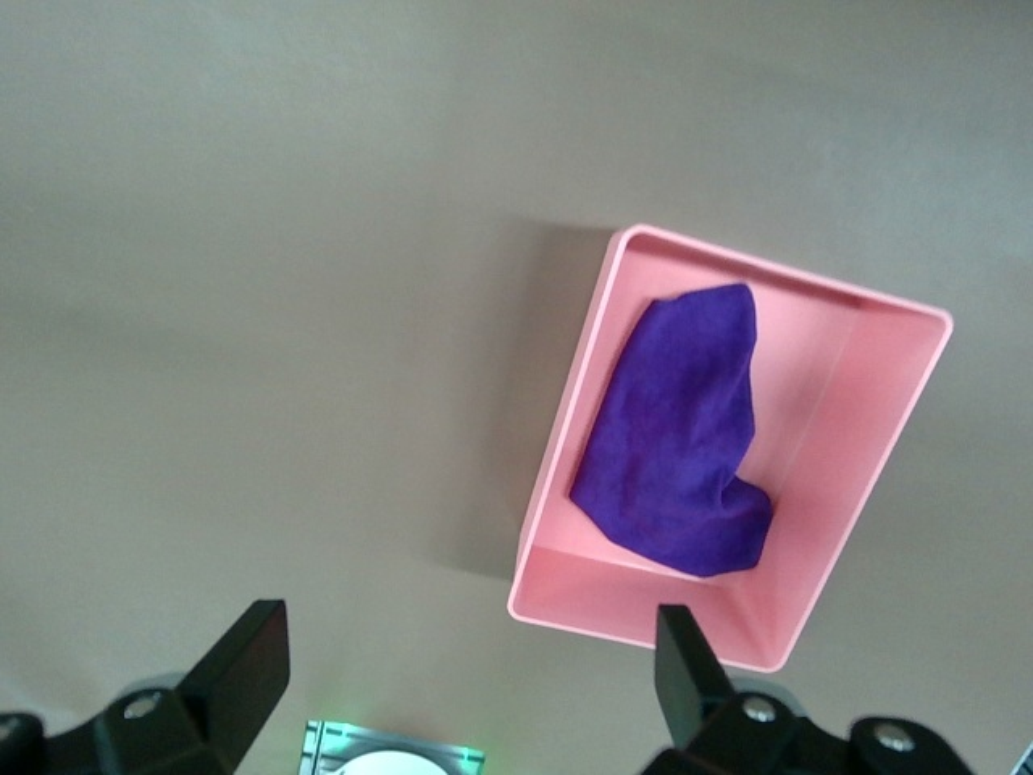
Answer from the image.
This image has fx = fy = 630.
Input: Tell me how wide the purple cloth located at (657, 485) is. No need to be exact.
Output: ~0.14 m.
